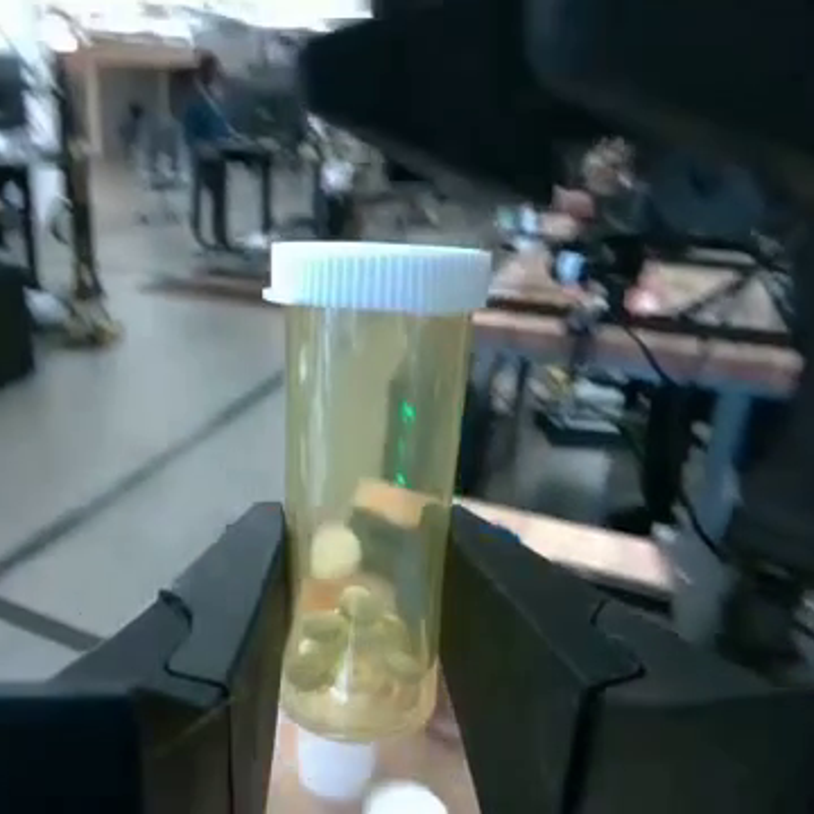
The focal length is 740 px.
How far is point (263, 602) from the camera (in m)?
0.074
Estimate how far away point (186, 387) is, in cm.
364.2
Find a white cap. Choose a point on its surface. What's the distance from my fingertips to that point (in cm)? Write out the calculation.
Where the fingertips would meet: pixel (371, 541), depth: about 11.0 cm
White cap: pixel (401, 279), depth: about 8.1 cm
Forward = object depth - fingertip depth = 8.1 - 11.0 = -2.9 cm
Right of the fingertips: about 0.1 cm
Down from the fingertips: about -3.4 cm
Distance = sqrt(forward^2 + right^2 + down^2) = sqrt((-2.9)^2 + 0.1^2 + (-3.4)^2) = 4.5 cm
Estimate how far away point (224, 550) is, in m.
0.086
